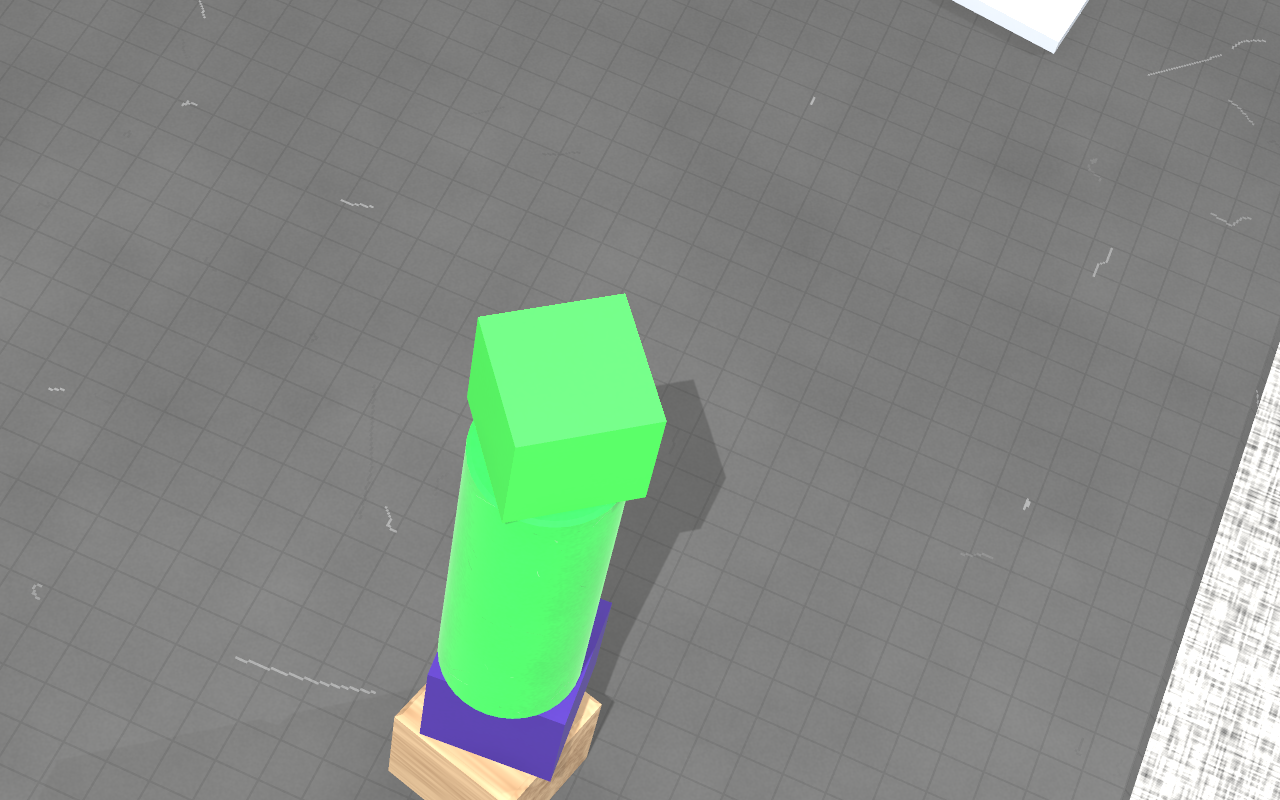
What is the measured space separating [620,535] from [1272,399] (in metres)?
1.25

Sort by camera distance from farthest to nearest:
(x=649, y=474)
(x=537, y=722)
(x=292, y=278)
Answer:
(x=292, y=278) > (x=537, y=722) > (x=649, y=474)

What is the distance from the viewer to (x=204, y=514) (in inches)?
21.92

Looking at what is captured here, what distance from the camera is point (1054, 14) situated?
66.5 centimetres

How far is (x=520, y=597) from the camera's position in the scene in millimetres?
430

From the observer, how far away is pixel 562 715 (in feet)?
1.56

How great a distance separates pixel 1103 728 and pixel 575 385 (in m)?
0.22

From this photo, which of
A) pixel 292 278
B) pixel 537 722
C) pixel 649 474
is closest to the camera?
pixel 649 474

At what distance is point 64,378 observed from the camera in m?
0.57

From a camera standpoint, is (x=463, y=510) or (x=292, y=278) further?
(x=292, y=278)

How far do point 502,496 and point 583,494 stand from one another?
0.045 ft

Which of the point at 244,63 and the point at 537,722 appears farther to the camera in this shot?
the point at 244,63

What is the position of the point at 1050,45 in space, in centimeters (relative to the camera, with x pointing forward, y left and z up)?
(66.3, -11.2, 9.7)

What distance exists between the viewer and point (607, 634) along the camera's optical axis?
55.4 centimetres

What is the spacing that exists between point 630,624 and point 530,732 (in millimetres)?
76

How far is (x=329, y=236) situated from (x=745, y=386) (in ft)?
0.36

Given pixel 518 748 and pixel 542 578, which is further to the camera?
pixel 518 748

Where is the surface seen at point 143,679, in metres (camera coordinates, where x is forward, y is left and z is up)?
(0.534, 0.109, -0.061)

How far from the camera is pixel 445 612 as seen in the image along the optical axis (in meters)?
0.46

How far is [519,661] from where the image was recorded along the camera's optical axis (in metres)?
0.45

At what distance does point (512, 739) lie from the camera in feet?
1.61

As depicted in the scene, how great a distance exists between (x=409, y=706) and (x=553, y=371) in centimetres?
13.6

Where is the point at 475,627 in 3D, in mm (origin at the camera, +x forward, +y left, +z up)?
(447, 30, -42)
